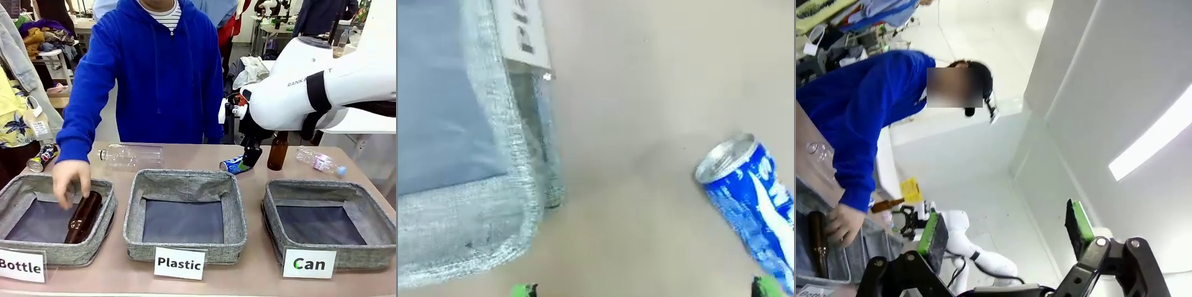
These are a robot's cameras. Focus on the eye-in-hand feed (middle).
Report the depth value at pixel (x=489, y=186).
Its depth is about 26.5 centimeters.
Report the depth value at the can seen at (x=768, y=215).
Its depth is about 24.7 centimeters.
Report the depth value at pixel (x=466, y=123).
Its depth is about 27.2 centimeters.
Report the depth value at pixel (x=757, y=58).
Its depth is about 29.3 centimeters.
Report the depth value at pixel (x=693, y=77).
Its depth is about 29.0 centimeters.
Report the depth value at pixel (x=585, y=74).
Its depth is about 28.3 centimeters.
